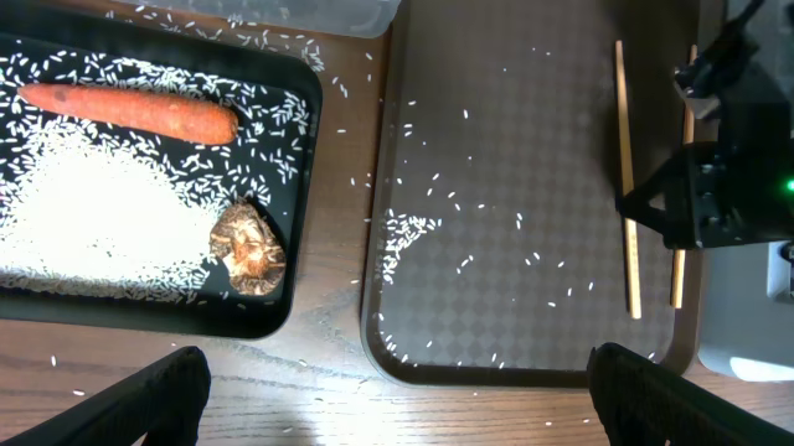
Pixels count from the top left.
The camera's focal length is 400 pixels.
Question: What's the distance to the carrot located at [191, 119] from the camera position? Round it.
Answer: Roughly 0.26 m

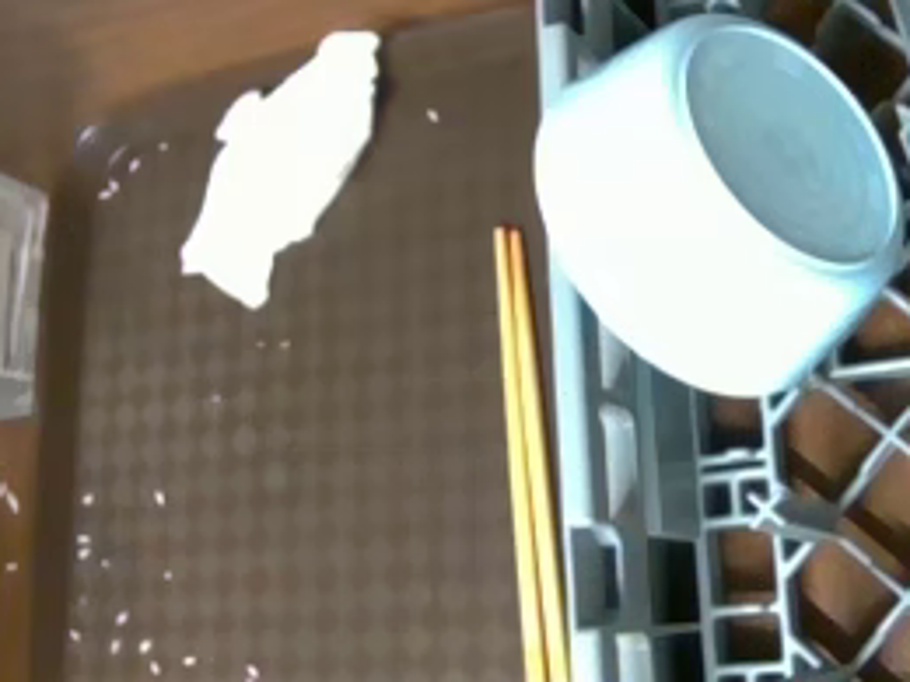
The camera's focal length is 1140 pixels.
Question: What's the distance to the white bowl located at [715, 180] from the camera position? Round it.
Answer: Roughly 0.30 m

